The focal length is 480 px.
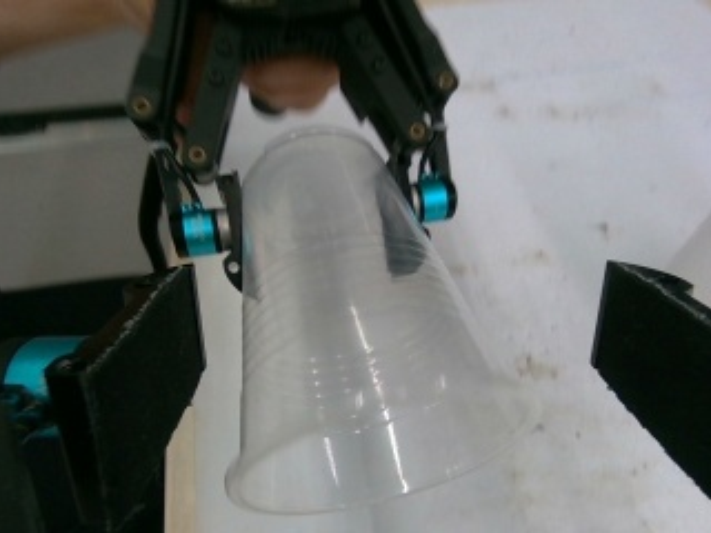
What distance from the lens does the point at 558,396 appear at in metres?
0.243

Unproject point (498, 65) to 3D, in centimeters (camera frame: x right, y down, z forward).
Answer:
(12.4, -17.5, 42.1)

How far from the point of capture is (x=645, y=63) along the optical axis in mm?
421

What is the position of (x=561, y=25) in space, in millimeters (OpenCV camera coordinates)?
(196, -231, 462)

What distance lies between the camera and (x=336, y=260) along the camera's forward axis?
11.5 cm

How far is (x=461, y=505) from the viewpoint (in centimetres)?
21.4

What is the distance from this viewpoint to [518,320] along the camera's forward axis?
26.9cm

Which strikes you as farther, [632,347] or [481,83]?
[481,83]

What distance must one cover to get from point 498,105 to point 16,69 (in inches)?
73.45

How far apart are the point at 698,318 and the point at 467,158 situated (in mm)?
290

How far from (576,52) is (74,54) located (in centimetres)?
182.8

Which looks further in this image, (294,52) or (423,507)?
(423,507)

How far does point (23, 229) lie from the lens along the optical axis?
1.182 meters

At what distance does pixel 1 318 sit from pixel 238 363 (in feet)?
1.305

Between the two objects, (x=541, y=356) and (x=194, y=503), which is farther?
(x=541, y=356)

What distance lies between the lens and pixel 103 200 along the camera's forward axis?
48.85 inches

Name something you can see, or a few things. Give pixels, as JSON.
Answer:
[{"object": "cup", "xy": [365, 358]}]

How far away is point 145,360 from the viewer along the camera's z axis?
76mm
